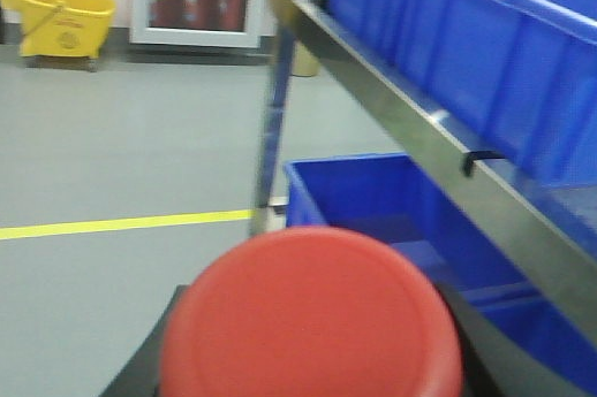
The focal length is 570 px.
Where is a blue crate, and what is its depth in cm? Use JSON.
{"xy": [553, 56], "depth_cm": 52.5}
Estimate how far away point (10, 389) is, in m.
1.26
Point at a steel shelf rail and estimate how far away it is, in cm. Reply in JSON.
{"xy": [586, 279], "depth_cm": 43.7}
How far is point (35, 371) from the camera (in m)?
1.31
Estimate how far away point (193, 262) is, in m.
1.74
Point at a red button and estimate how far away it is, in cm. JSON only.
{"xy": [312, 350], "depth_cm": 8.5}
